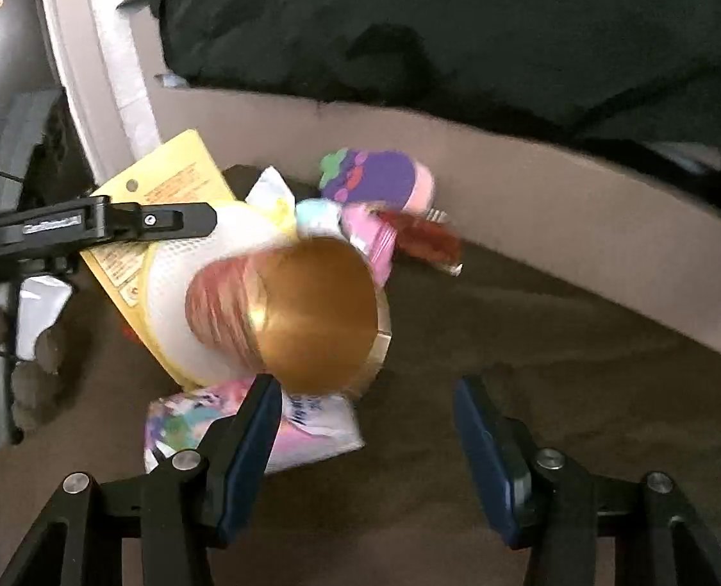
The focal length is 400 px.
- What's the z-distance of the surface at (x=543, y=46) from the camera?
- roughly 171 millimeters
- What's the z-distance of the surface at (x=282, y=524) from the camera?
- roughly 166 millimeters
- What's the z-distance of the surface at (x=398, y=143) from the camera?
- roughly 306 millimeters
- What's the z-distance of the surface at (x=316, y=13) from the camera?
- roughly 249 millimeters
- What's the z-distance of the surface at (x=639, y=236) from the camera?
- roughly 205 millimeters
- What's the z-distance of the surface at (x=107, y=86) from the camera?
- roughly 541 millimeters
